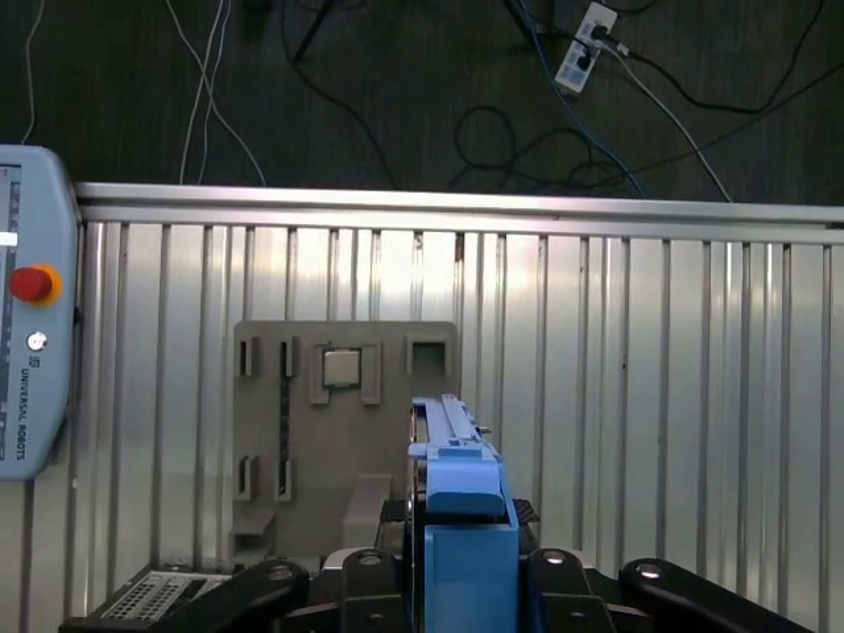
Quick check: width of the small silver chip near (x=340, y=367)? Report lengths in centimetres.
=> 3.2 cm
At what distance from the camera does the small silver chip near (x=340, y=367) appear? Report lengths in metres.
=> 0.477 m
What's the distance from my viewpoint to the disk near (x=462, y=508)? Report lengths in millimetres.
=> 119 mm
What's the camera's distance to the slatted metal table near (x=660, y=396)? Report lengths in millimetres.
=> 501 mm
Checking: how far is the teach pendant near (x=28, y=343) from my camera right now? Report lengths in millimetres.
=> 456 mm
